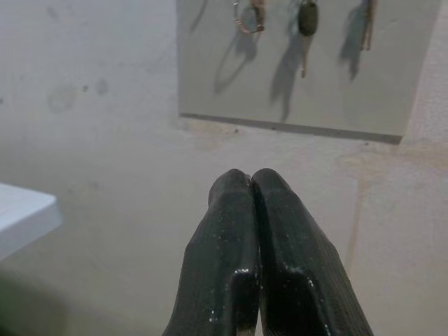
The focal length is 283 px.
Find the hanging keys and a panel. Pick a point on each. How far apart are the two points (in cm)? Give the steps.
Hanging keys: at (305, 20), depth ≈ 30.4 cm
Panel: at (308, 78), depth ≈ 33.4 cm
Offset in the image plane ≈ 5.4 cm
Depth offset = 33.4 − 30.4 = 3.0 cm
Distance = √(offset in the image plane² + depth offset²) = √(5.4² + 3.0²) = 6.2 cm
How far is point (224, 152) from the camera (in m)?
0.422
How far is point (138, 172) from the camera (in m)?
0.500
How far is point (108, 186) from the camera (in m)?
0.540
